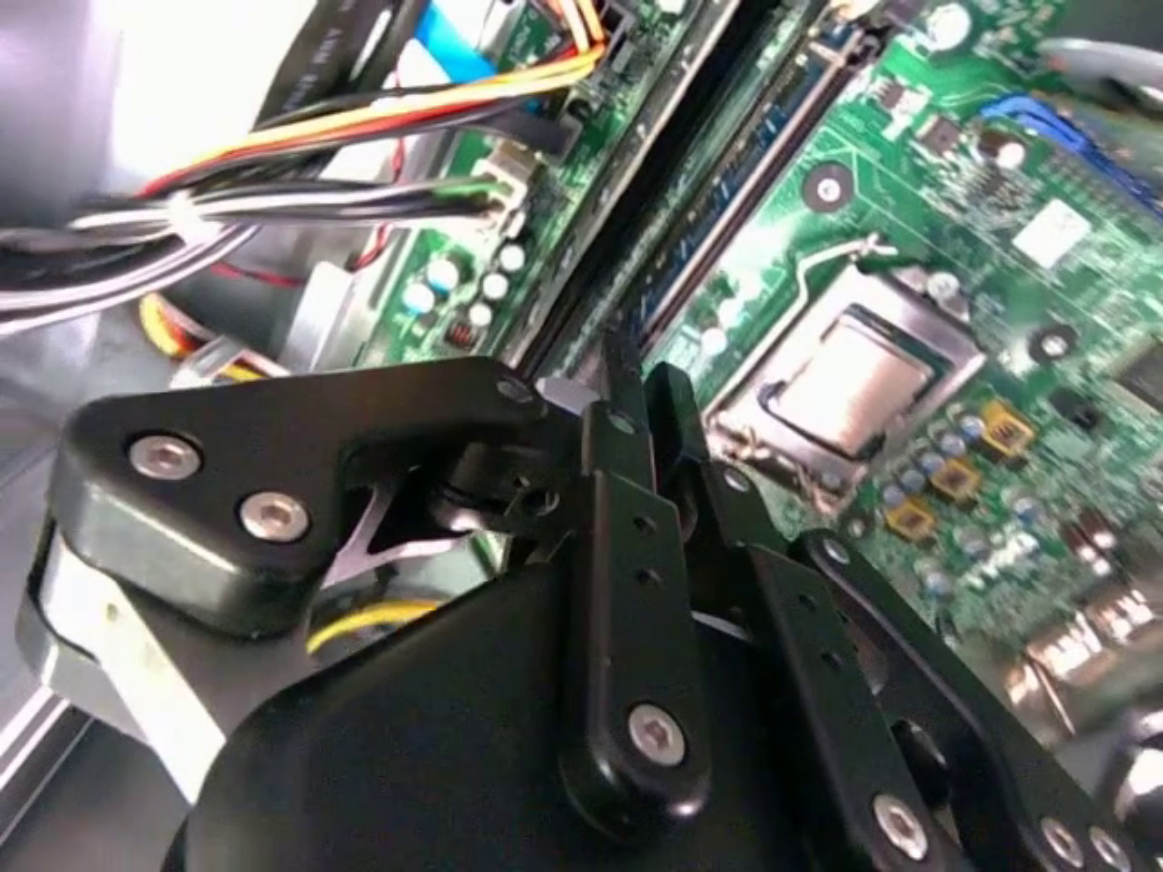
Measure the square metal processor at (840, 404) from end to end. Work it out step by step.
Physical size: about 3.2 cm
Edges: (814, 437), (890, 344)
Size in the image = sqrt((890 - 814)^2 + (437 - 344)^2) = 120 px
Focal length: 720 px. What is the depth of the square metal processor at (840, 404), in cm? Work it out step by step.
Depth = focal length * physical size / size in the image = 720 * 3.2 / 120 = 19.2 cm
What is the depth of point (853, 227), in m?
0.174
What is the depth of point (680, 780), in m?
0.060
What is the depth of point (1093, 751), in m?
0.189
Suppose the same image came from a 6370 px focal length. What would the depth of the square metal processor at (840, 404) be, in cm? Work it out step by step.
Depth = focal length * physical size / size in the image = 6370 * 3.2 / 120 = 169.9 cm
